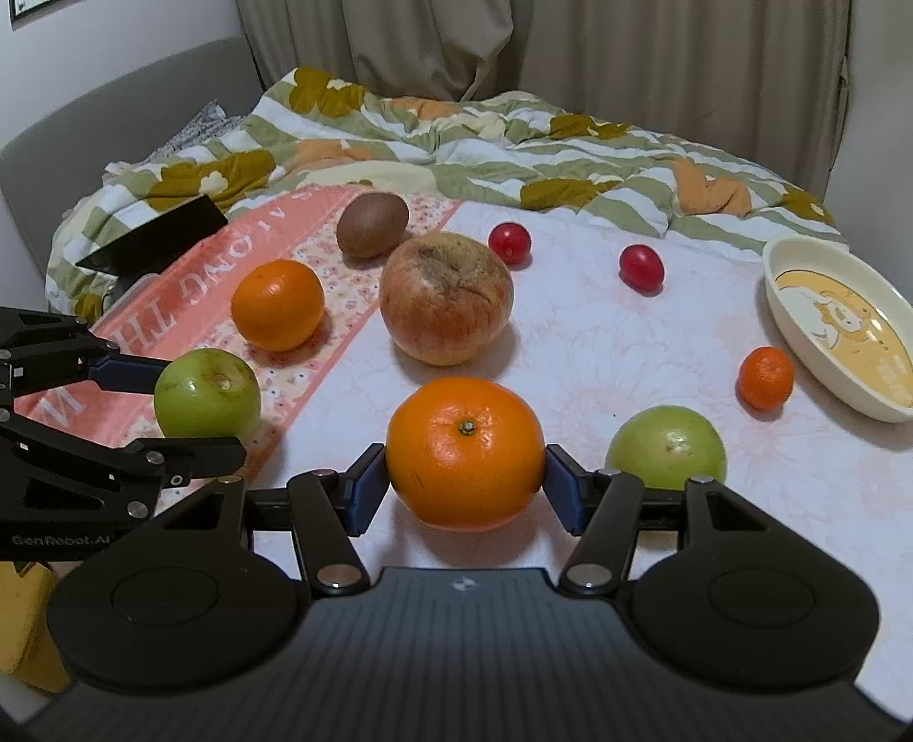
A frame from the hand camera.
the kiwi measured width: 53 millimeters
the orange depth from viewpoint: 121 millimeters
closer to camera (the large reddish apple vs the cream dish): The large reddish apple
